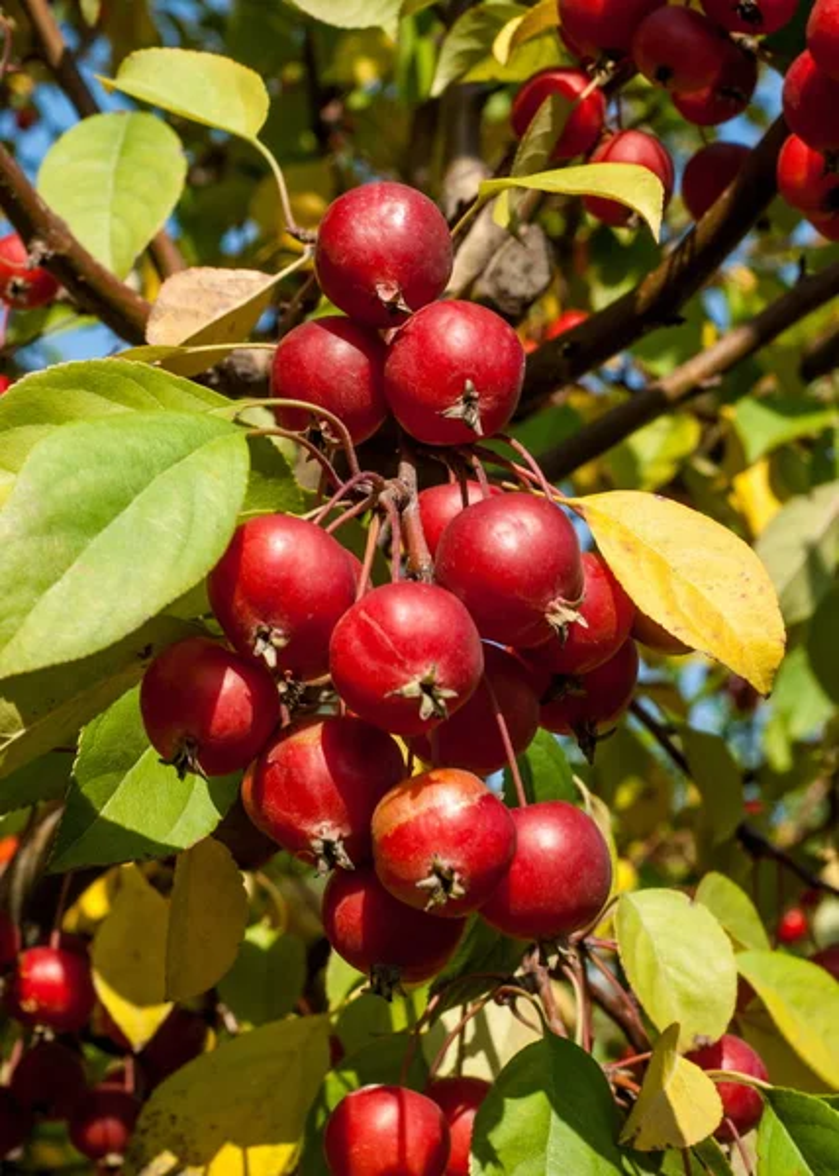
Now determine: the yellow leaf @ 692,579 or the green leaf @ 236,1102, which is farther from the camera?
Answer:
The green leaf
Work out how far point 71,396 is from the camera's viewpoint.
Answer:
33.1 cm
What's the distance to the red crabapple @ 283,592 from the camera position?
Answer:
31.6 cm
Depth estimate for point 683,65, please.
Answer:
43.4 cm
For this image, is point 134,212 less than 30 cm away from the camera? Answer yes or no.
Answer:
No
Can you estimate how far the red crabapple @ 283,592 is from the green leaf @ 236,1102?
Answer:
15.5 cm
